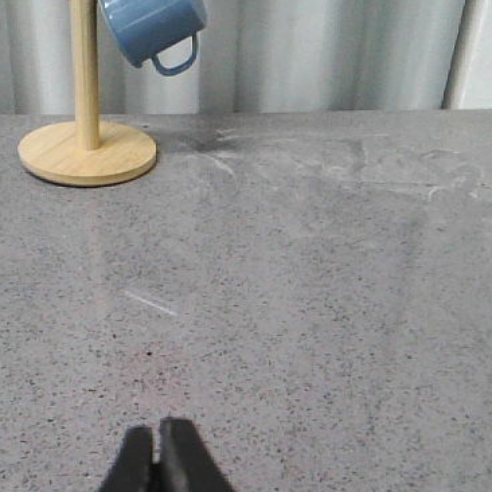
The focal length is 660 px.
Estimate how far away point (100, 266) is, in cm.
46.0
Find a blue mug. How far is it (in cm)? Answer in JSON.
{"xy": [149, 19], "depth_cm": 51.9}
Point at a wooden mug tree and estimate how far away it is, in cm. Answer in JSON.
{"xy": [86, 151], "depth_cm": 59.9}
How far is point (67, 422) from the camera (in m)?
0.33
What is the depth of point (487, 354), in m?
0.38
